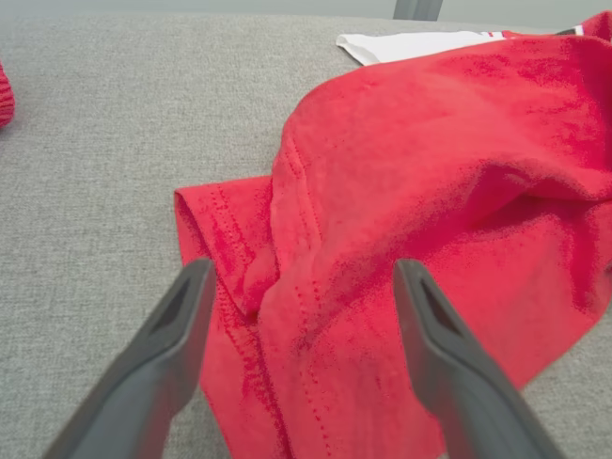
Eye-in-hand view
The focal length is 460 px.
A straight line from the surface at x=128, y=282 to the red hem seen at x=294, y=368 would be 8.7 centimetres long.
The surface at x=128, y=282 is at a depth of 17.2 centimetres.
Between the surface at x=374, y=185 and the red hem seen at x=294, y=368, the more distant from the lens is the surface at x=374, y=185.
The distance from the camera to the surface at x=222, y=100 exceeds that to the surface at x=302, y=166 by 7.4 centimetres.
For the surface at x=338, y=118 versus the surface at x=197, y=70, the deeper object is the surface at x=197, y=70.
